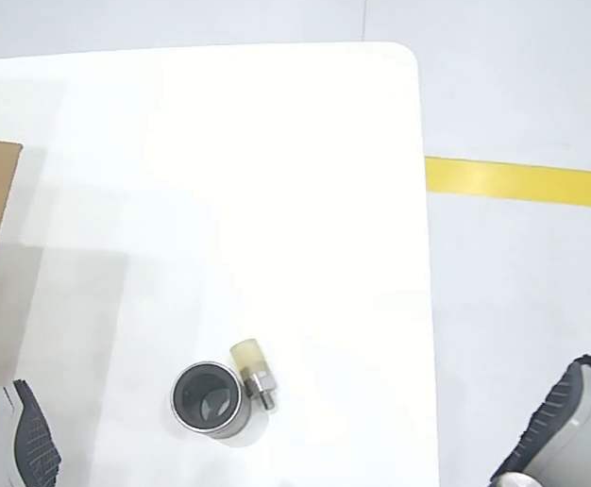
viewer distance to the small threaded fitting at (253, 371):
36.0cm
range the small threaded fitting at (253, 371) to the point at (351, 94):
30.8cm
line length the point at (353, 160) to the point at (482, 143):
91.8cm
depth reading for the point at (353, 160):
47.2cm
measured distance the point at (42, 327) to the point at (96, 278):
6.5cm
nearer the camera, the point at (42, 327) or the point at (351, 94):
The point at (42, 327)
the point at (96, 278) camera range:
41.6cm
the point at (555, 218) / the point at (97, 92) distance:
109.0cm
